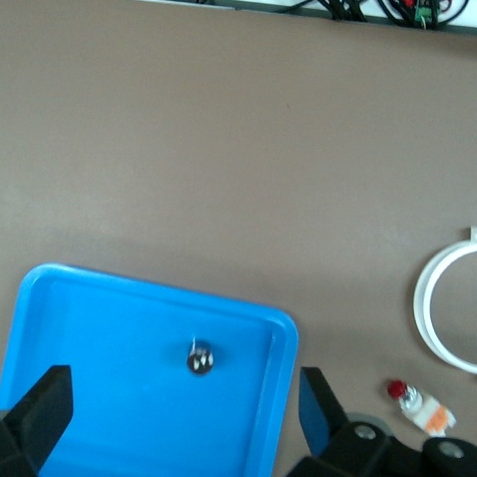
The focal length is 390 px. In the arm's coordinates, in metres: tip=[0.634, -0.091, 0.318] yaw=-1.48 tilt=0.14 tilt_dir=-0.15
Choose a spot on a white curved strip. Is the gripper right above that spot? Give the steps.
White curved strip: pixel (447, 256)
Where the gripper would land: (193, 306)
Error right in the picture ≈ 0.314 m
Error up in the picture ≈ 0.053 m
Picture right, in the arm's axes = (cos(yaw), sin(yaw)) = (cos(-1.48), sin(-1.48)) = (0.091, -0.996)
Picture up, in the arm's axes = (-sin(yaw), cos(yaw)) = (0.996, 0.091)
Move = error right × picture right + error up × picture up = 0.314 × (0.091, -0.996) + 0.053 × (0.996, 0.091) = (0.081, -0.308) m
Target = tip + move = (0.634, -0.091) + (0.081, -0.308) = (0.715, -0.399) m
Distance to move = √(0.081² + (-0.308)²) = 0.318 m
Lined up (within 0.02 m)? 0.318 ≥ 0.02, so no
